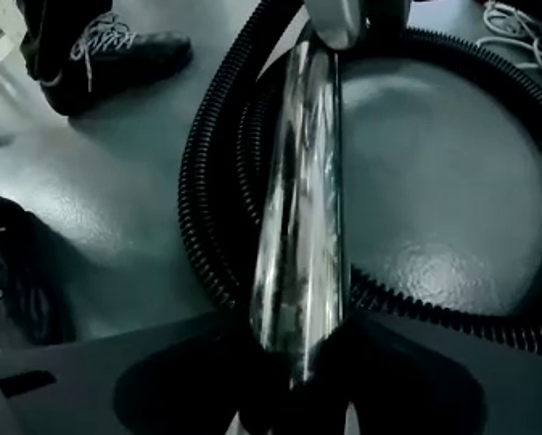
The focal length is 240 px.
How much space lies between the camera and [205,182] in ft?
0.648

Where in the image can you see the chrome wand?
(303, 192)

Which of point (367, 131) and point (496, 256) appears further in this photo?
point (367, 131)

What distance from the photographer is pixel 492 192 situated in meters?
0.172

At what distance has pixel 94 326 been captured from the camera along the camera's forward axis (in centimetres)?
21.0

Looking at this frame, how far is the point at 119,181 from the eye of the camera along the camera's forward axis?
0.882 feet

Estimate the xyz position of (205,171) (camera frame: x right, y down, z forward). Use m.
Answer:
(-0.055, -0.037, 0.196)

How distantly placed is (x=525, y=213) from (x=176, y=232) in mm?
331

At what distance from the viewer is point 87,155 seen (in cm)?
30.5

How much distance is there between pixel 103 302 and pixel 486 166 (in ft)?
1.311

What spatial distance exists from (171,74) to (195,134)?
219mm

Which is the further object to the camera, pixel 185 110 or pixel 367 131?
pixel 185 110

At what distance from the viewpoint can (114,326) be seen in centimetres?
20.5

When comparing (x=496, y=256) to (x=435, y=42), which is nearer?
(x=496, y=256)

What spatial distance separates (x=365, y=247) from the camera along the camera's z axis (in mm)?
185

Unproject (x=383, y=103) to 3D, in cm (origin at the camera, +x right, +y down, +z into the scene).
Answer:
(12.2, -12.4, 23.1)

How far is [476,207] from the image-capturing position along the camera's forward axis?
0.173 m

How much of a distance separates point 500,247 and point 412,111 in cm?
16.3
